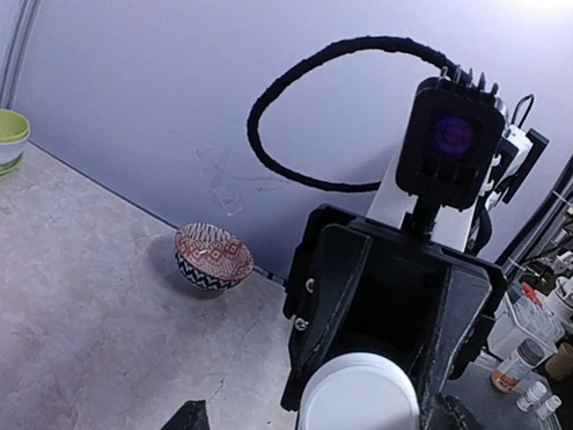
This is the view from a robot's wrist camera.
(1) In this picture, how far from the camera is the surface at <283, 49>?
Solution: 23.7 in
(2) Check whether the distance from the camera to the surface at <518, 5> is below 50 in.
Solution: Yes
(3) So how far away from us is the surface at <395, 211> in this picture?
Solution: 7.6 in
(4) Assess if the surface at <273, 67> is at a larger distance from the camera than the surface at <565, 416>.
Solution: No
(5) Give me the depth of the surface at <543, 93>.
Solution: 21.9 in
